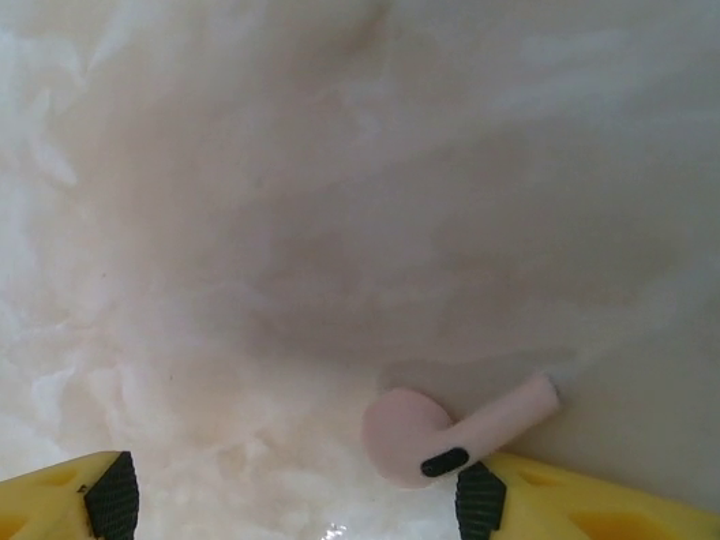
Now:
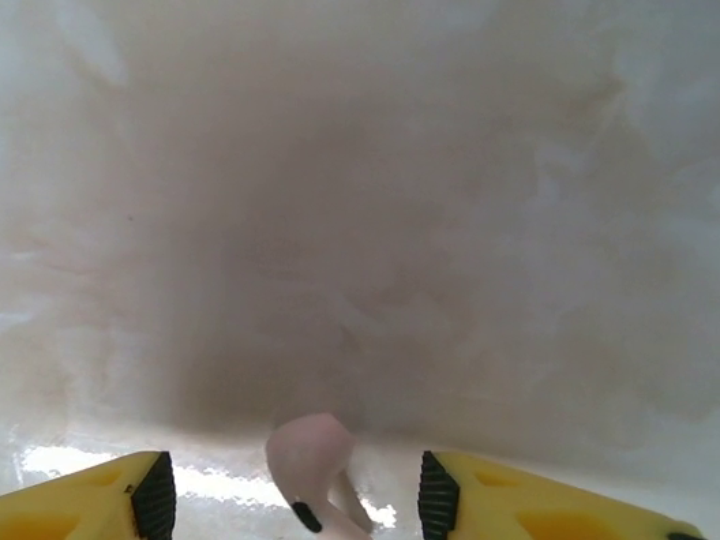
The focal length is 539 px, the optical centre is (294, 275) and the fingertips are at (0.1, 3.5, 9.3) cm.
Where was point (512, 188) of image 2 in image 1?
[337, 137]
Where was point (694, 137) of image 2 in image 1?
[477, 8]
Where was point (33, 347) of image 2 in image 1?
[81, 391]
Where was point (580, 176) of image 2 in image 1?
[390, 98]
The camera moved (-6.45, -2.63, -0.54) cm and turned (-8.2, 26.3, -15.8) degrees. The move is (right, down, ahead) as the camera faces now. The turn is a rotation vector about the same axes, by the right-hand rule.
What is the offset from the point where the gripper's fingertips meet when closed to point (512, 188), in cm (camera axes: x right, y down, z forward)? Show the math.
Same point in image 1: (337, 137)
Lens distortion: small
Without the rotation = (337, 137) rotated by (8.2, -26.3, 15.8) degrees = (131, 23)
Parallax in x = 131 − 512 = -381 px
Pixels from centre = 131 − 294 = -163 px
Depth = (focal length × move right − pixels from centre × move ahead) / parallax = (539 × (-6.45) − (-163) × (-0.54)) / (-381) = (-3476.55 − 88.02) / (-381) = -3564.57 / (-381) = 9.4 cm
Right of the camera = (x − centre x) × depth / focal length = (512 − 294) × 9.4 / 539 = 3.8 cm
Down from the camera = (y − centre y) × depth / focal length = (188 − 275) × 9.4 / 539 = -1.5 cm
From the fingertips = (right, down, depth) − fingertips = (3.8, -1.5, 9.4) − (0.1, 3.5, 9.3) = (3.7, -5.0, 0.1) cm
Would the fingertips close on that exact spot? no
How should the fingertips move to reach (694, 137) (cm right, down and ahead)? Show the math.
Same point in image 1: (477, 8)
Lens distortion: small
Without the rotation = (477, 8) rotated by (8.2, -26.3, 15.8) degrees = (305, -42)
Parallax in x = 305 − 694 = -389 px
Pixels from centre = 305 − 294 = 11 px
Depth = (focal length × move right − pixels from centre × move ahead) / parallax = (539 × (-6.45) − 11 × (-0.54)) / (-389) = (-3476.55 − (-5.94)) / (-389) = -3470.61 / (-389) = 8.9 cm
Right of the camera = (x − centre x) × depth / focal length = (694 − 294) × 8.9 / 539 = 6.6 cm
Down from the camera = (y − centre y) × depth / focal length = (137 − 275) × 8.9 / 539 = -2.3 cm
From the fingertips = (right, down, depth) − fingertips = (6.6, -2.3, 8.9) − (0.1, 3.5, 9.3) = (6.5, -5.8, -0.4) cm
Would the fingertips close on that exact spot? no
